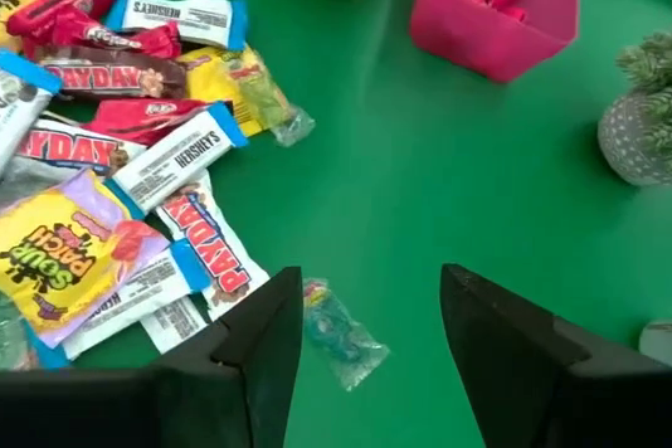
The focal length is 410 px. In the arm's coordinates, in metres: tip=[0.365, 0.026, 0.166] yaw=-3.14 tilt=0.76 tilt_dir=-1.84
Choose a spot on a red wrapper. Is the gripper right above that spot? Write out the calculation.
Red wrapper: at (136, 120)
Where the gripper would land: (282, 340)
Offset right in the picture ~ -0.103 m
Offset up in the picture ~ 0.127 m
Picture right, in the arm's axes = (cos(yaw), sin(yaw)) = (cos(-3.14), sin(-3.14)) = (-1.000, -0.002)
Picture up, in the arm's axes = (-sin(yaw), cos(yaw)) = (0.002, -1.000)
Move = offset right * picture right + offset up * picture up = -0.103 * (-1.000, -0.002) + 0.127 * (0.002, -1.000) = (0.103, -0.127) m
New position = tip + move = (0.365, 0.026) + (0.103, -0.127) = (0.468, -0.101) m
Length of the move = sqrt(0.103**2 + (-0.127)**2) = 0.164 m
Lined up (within 0.02 m)? 0.164 >= 0.02, so no
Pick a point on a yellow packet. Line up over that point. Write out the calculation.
Yellow packet: at (212, 84)
Where the gripper would land: (282, 340)
Offset right in the picture ~ -0.062 m
Offset up in the picture ~ 0.169 m
Picture right, in the arm's axes = (cos(yaw), sin(yaw)) = (cos(-3.14), sin(-3.14)) = (-1.000, -0.002)
Picture up, in the arm's axes = (-sin(yaw), cos(yaw)) = (0.002, -1.000)
Move = offset right * picture right + offset up * picture up = -0.062 * (-1.000, -0.002) + 0.169 * (0.002, -1.000) = (0.062, -0.169) m
New position = tip + move = (0.365, 0.026) + (0.062, -0.169) = (0.427, -0.143) m
Length of the move = sqrt(0.062**2 + (-0.169)**2) = 0.180 m
Lined up already (within 0.02 m)? 0.180 >= 0.02, so no
